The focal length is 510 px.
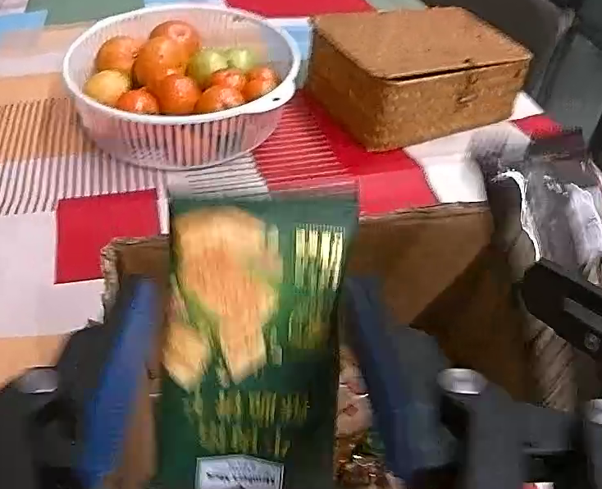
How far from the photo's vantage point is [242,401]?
115mm

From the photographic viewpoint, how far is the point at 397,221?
0.262m

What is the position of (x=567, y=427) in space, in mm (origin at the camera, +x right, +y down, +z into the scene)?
(48, 34, 77)

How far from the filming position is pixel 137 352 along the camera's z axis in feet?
0.338

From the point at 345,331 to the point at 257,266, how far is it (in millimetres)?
27

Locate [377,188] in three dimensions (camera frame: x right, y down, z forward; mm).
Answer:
(77, -55, 501)

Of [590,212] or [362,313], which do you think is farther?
[590,212]

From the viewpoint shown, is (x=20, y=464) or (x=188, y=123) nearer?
(x=20, y=464)

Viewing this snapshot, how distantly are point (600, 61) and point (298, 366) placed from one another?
5.733 feet

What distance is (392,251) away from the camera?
0.279 m

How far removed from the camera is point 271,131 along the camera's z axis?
0.533 metres

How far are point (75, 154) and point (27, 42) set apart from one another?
0.319m

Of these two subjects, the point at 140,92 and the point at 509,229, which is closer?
the point at 509,229

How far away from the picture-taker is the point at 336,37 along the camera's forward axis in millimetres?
523

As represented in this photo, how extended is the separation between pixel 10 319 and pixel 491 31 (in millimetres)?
642

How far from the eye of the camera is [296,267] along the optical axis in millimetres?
124

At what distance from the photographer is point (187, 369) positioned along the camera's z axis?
11.5 cm
